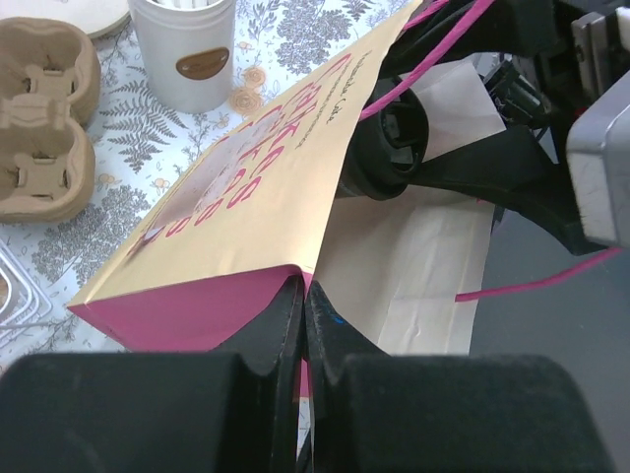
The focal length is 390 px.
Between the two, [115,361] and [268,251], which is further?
[268,251]

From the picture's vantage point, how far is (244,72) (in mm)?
508

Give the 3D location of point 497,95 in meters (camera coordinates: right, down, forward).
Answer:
(0.214, -0.163, 0.430)

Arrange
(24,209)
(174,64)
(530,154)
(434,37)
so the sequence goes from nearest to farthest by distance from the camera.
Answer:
(434,37) → (530,154) → (24,209) → (174,64)

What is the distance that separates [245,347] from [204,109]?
0.45m

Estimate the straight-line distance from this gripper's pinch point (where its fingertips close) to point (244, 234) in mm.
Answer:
33

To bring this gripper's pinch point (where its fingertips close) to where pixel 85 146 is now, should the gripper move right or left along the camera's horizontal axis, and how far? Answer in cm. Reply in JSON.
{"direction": "left", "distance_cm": 21.2}

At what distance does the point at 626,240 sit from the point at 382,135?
0.458 ft

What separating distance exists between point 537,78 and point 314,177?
11.5 centimetres

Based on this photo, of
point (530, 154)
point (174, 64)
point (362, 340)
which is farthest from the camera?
point (174, 64)

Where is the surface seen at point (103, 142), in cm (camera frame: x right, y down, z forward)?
(-23.6, -11.3, 44.3)

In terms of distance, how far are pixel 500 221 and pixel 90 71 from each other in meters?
0.52

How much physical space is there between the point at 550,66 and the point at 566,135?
3.0 cm

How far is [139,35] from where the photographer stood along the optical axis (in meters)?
0.38

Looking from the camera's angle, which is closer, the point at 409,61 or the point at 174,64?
the point at 409,61

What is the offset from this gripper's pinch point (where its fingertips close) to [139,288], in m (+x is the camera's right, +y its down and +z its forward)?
(-0.090, 0.008, 0.061)

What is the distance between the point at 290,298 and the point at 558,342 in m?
0.52

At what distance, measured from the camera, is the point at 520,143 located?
0.22 m

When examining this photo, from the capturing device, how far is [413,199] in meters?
0.28

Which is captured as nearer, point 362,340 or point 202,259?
point 362,340

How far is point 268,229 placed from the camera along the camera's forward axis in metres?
0.15

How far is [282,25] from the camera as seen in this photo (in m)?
0.54

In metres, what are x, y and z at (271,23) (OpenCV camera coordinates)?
(-0.051, -0.305, 0.540)

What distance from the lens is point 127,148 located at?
0.45 m

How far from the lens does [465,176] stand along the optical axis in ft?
0.73

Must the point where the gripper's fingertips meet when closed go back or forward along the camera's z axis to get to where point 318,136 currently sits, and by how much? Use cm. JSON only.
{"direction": "forward", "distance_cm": 2.0}

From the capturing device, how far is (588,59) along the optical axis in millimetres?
132
